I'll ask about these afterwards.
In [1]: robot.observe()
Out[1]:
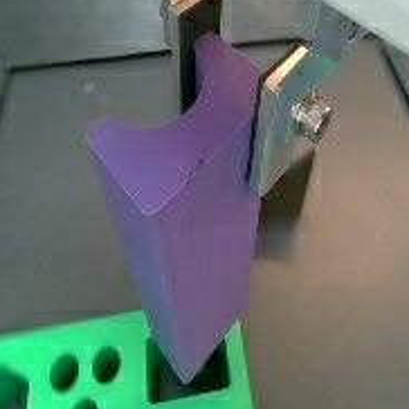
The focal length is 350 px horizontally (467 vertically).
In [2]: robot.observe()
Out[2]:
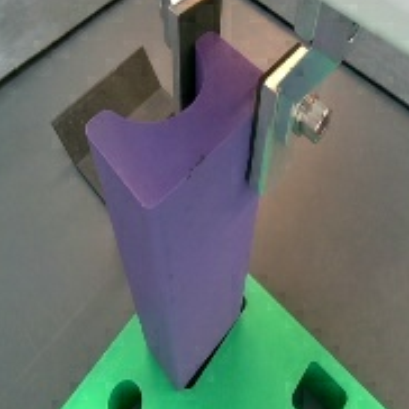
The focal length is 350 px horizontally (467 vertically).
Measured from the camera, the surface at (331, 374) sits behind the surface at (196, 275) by 0.069 meters.
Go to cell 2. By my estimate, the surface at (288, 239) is 0.320 meters from the camera.
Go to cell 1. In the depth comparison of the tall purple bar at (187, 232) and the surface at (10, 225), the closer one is the tall purple bar at (187, 232).
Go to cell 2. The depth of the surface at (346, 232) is 0.320 meters.
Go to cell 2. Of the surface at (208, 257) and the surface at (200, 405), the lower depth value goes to the surface at (208, 257).
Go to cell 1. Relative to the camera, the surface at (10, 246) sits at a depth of 0.373 meters.
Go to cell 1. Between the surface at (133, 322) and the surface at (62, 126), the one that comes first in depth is the surface at (133, 322).
